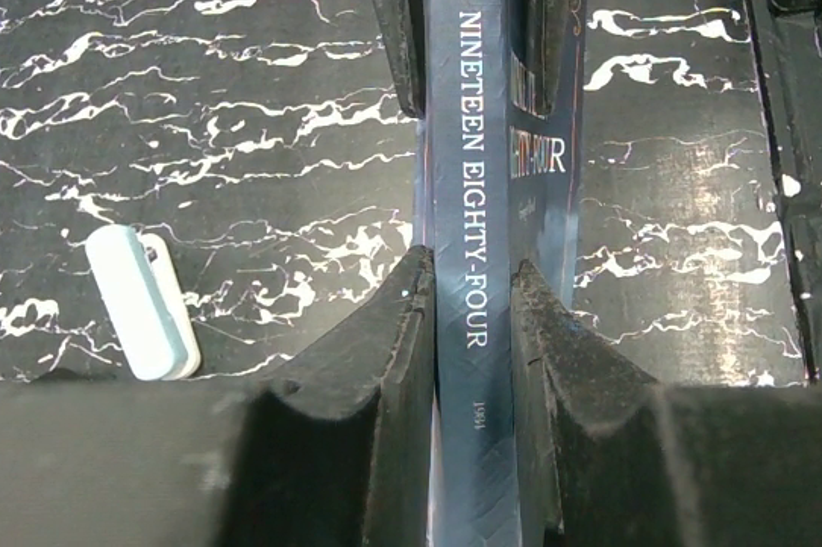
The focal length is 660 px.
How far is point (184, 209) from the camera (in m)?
0.476
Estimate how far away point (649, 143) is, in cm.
44.7
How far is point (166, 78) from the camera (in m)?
0.514
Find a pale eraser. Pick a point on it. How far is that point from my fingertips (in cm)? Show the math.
Where the fingertips would meet: at (473, 269), depth ≈ 14.9 cm
Pale eraser: at (143, 299), depth ≈ 41.2 cm
Ahead = object depth − fingertip depth = 41.2 − 14.9 = 26.3 cm
Right of the fingertips ≈ -21.3 cm
Down from the fingertips ≈ 5.1 cm
Straight-line distance = √(ahead² + right² + down²) = √(26.3² + (-21.3)² + 5.1²) = 34.2 cm
